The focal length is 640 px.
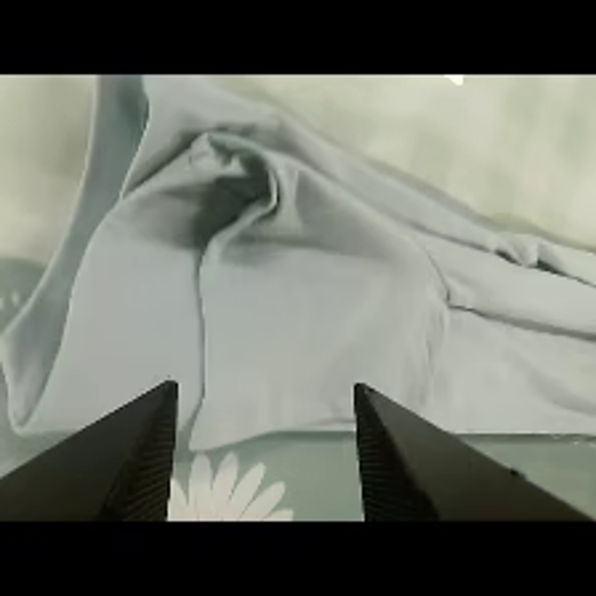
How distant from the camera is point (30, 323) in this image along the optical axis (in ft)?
0.886

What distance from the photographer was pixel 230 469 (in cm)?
34.0

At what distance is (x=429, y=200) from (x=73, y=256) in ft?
0.771

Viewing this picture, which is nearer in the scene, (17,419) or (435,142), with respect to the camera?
(17,419)

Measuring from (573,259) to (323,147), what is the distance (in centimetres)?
28.0

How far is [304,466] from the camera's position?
0.373m

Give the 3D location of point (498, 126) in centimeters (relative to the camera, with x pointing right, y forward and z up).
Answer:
(15.4, 44.5, 12.7)

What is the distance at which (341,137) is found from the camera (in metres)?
0.360

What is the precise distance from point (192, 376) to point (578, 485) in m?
0.414

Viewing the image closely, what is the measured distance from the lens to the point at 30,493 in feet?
0.237

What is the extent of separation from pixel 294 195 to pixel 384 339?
0.115m

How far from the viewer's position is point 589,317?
0.548 metres

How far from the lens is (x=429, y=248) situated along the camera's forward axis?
1.371 feet

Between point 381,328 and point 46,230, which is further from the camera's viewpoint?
point 381,328

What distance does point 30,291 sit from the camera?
0.269 meters

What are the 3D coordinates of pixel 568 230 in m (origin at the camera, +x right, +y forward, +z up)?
(0.234, 0.514, 0.063)

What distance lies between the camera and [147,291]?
302mm

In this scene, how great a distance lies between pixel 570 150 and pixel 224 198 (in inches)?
12.70

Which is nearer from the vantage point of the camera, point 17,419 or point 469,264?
point 17,419

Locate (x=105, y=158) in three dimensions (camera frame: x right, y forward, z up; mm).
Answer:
(-76, 281, 66)

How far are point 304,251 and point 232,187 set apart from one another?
5.8cm
